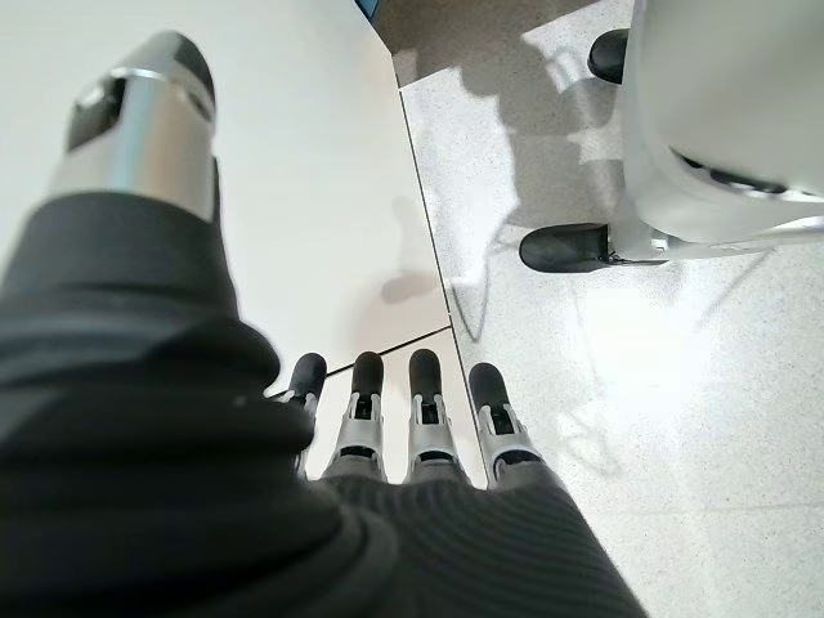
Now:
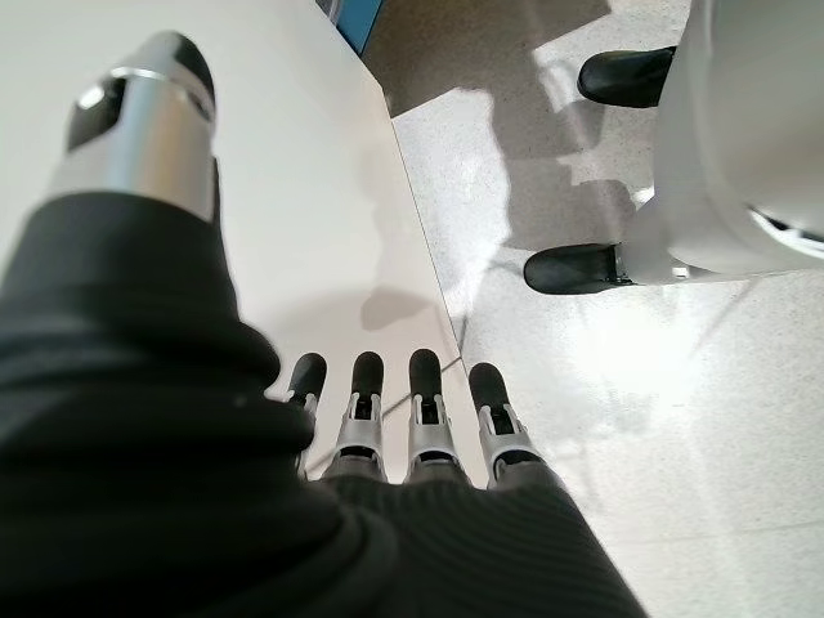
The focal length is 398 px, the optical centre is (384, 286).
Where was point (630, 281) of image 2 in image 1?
[621, 260]
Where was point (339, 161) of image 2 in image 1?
[339, 118]
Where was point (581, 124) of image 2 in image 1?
[588, 102]
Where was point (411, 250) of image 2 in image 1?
[408, 217]
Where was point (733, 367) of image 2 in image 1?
[716, 351]
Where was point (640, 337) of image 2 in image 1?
[628, 318]
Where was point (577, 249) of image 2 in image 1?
[574, 228]
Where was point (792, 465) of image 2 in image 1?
[766, 448]
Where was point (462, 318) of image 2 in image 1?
[456, 291]
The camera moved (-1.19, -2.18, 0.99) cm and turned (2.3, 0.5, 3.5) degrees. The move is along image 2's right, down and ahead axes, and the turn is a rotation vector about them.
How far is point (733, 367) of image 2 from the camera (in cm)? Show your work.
In image 1: (716, 351)
Lens distortion: too large to triangulate
Depth by eye ≈ 48.4 cm
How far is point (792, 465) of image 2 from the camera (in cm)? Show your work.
In image 1: (766, 448)
Lens distortion: too large to triangulate
Depth by eye ≈ 45.5 cm
